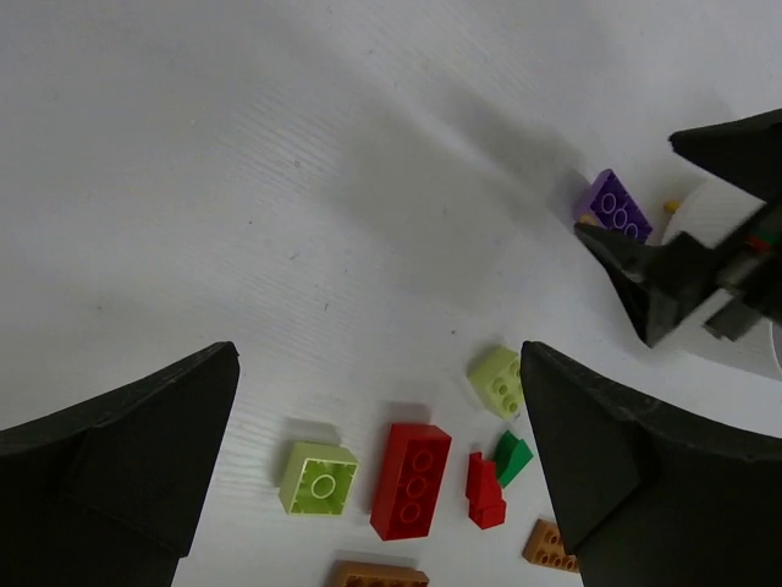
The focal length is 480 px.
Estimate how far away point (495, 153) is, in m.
0.29
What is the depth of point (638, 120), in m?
0.34
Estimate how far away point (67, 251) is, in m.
0.20
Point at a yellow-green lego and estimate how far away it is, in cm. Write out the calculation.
Location: (319, 477)
Endpoints: (308, 515), (327, 446)
Apparent size = sqrt((327 - 308)^2 + (515 - 446)^2) = 72 px
Actual size ≈ 3.6 cm
Distance from the camera = focal length * actual size / apparent size = 480 * 3.6 / 72 = 24.0 cm
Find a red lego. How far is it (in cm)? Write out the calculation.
Location: (417, 449)
Endpoints: (397, 538), (423, 424)
Apparent size = sqrt((423 - 397)^2 + (538 - 424)^2) = 117 px
Actual size ≈ 6.7 cm
Distance from the camera = focal length * actual size / apparent size = 480 * 6.7 / 117 = 27.5 cm
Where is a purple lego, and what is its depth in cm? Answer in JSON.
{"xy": [606, 207], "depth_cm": 31.4}
